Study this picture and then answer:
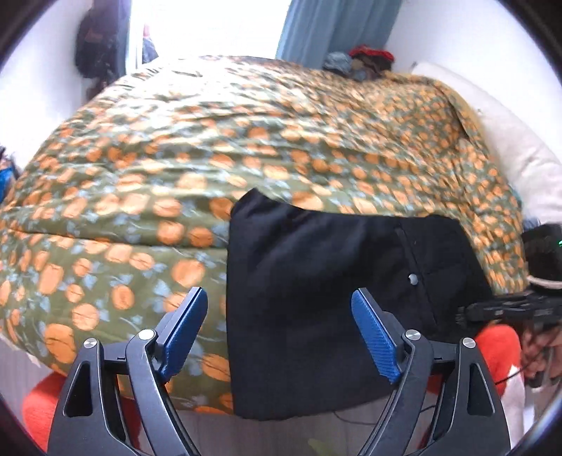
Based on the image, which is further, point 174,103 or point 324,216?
point 174,103

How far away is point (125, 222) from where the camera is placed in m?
0.26

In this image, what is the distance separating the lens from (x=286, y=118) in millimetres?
572

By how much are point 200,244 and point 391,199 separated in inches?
16.39

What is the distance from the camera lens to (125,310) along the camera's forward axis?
18.2 cm

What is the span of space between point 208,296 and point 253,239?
0.09 m

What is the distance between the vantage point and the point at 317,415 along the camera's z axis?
0.16 m

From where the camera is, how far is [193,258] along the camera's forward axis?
0.25 meters

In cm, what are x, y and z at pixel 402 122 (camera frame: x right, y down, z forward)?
(62.4, -55.3, 86.8)

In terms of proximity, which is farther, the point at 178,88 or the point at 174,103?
the point at 178,88

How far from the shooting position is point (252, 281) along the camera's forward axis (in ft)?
0.78

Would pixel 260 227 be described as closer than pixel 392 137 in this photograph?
Yes

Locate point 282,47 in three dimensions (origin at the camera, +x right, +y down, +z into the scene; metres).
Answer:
(0.042, -1.940, 1.677)

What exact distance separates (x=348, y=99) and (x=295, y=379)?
117.6 cm

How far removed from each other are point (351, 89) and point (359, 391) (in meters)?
1.52

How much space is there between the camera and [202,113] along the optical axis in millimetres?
491

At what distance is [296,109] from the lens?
672 millimetres
